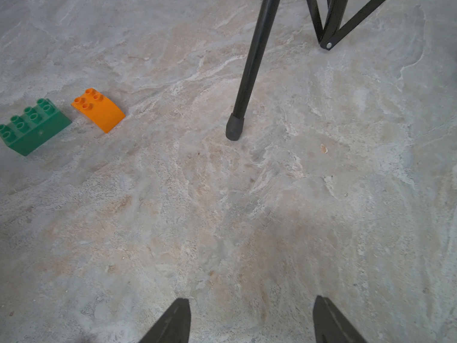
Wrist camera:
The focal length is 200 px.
Before I go further, how long is the rounded-top orange plastic brick?
[A] 25 millimetres
[B] 37 millimetres
[C] 55 millimetres
[D] 17 millimetres
[C] 55 millimetres
Tell me how far into the scene the rounded-top orange plastic brick sits, measured from the camera.
[A] 243 millimetres
[B] 368 millimetres
[A] 243 millimetres
Could you tell me whether the rounded-top orange plastic brick would fit into a gap 77 millimetres wide?
[A] No
[B] Yes
[B] Yes
